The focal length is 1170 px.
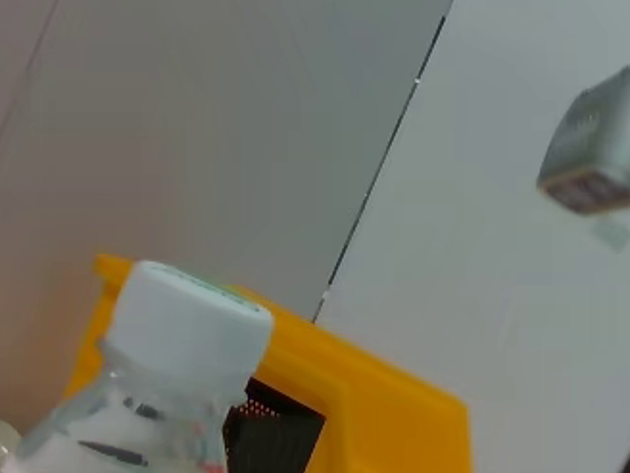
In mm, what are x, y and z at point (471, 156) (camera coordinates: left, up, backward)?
(-128, 65, -949)

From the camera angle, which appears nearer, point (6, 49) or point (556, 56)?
point (6, 49)

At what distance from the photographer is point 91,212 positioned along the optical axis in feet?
2.313

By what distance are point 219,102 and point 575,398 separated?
36.6 cm

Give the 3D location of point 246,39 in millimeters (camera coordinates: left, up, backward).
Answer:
(44, 129, -763)

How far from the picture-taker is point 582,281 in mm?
908

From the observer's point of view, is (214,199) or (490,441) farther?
(490,441)

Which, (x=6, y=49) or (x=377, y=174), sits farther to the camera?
(x=377, y=174)

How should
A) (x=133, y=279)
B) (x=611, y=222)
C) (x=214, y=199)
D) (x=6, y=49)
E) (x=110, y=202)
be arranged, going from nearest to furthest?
(x=133, y=279) → (x=6, y=49) → (x=110, y=202) → (x=214, y=199) → (x=611, y=222)

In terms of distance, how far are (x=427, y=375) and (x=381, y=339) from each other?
1.93 inches

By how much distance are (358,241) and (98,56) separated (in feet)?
1.207

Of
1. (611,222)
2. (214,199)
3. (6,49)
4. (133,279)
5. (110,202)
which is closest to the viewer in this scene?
(133,279)

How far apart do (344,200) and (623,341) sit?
24.6cm

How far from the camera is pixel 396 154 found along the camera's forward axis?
972 millimetres

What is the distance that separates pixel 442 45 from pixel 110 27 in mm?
378

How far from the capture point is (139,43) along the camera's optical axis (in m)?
0.684

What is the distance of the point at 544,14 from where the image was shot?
3.069 feet

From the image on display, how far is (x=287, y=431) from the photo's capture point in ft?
1.633

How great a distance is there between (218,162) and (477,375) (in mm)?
291

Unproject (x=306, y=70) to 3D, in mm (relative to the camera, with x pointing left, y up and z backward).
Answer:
(6, 119, -832)

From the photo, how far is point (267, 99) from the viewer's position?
2.652 ft

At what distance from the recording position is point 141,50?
0.688 metres

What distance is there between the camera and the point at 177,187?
76.3 cm
